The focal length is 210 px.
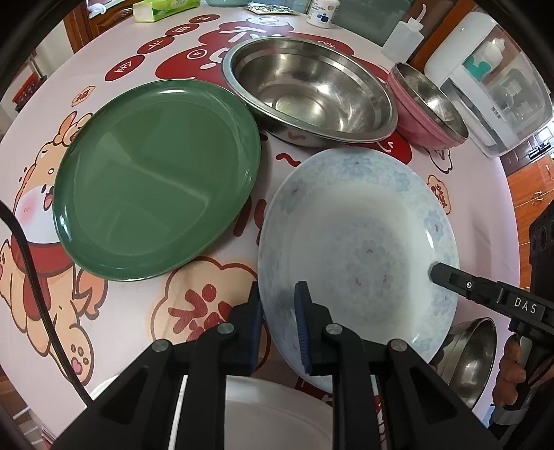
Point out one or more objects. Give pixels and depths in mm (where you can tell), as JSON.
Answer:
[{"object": "white plate", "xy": [277, 415], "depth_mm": 113}, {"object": "green plate", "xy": [156, 177], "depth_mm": 134}, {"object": "pink bowl", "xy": [426, 107], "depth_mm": 138}, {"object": "white-and-blue plate", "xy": [360, 249], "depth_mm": 150}, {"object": "small steel bowl", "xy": [471, 357]}]

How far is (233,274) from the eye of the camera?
135 millimetres

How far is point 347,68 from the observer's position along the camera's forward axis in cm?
16.1

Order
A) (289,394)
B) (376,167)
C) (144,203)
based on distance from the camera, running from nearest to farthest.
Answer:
(289,394) → (144,203) → (376,167)

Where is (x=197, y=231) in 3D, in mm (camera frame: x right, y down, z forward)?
(-49, -2, 127)

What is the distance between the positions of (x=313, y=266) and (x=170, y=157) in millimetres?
132

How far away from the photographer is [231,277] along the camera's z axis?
0.441 ft

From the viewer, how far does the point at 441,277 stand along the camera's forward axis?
13.9 cm

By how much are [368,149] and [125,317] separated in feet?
0.712

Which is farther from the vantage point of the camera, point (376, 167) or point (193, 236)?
point (376, 167)

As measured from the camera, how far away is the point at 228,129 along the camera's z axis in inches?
5.73

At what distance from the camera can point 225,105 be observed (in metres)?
0.146

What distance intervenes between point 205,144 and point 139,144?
0.196 feet

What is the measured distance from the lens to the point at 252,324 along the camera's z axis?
8.4 centimetres

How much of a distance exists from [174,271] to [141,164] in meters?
0.087

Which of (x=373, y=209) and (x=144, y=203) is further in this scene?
(x=373, y=209)

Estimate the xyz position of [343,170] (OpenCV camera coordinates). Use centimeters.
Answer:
(5.1, -4.9, 14.9)

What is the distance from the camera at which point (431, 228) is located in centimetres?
15.6
